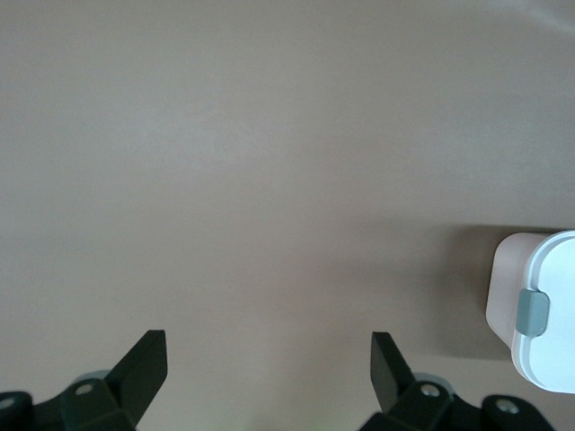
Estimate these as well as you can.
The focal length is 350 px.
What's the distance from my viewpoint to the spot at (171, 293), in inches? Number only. 26.5
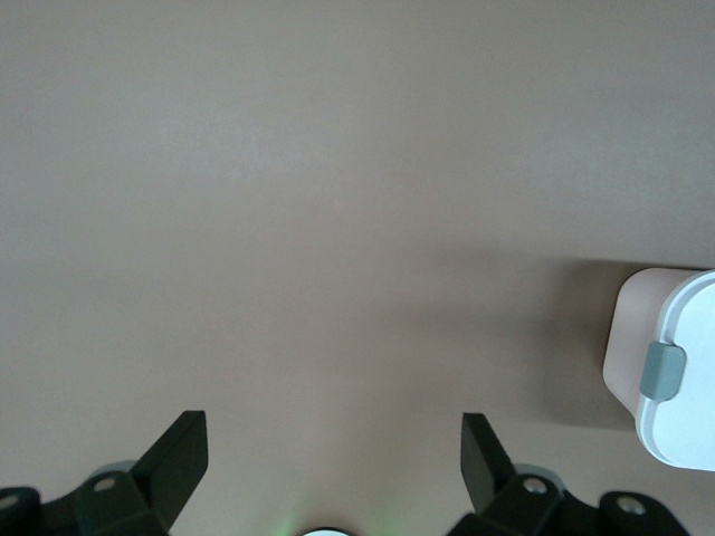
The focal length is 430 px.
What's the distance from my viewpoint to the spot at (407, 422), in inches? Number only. 26.3
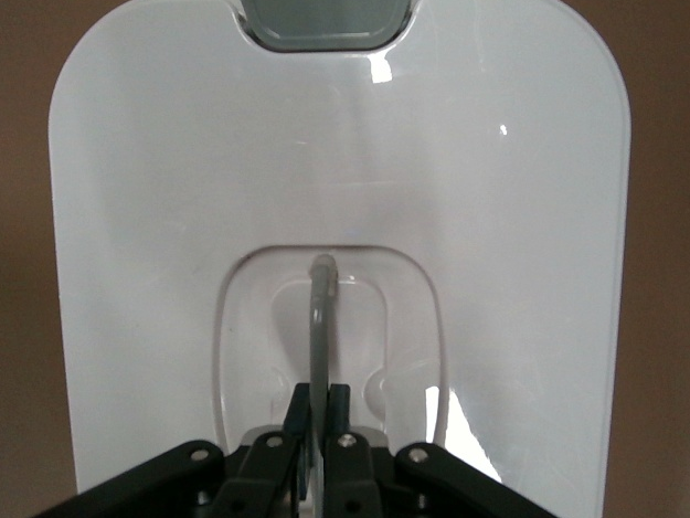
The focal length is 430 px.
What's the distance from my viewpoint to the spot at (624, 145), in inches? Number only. 6.1
